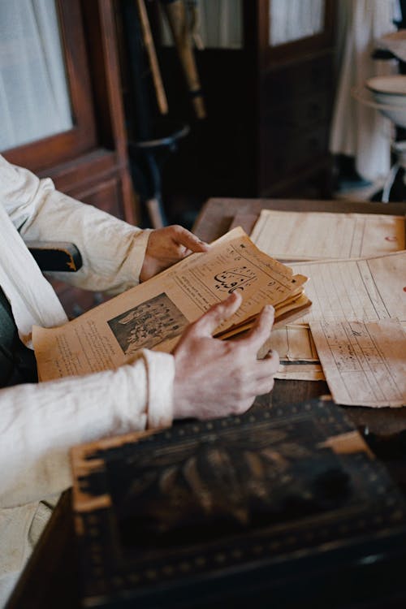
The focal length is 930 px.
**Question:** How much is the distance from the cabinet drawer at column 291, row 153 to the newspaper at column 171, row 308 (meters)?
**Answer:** ~2.085 m

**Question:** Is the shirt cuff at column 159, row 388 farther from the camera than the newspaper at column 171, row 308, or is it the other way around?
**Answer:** The newspaper

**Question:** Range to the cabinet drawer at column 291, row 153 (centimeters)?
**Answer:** ~321.1 cm

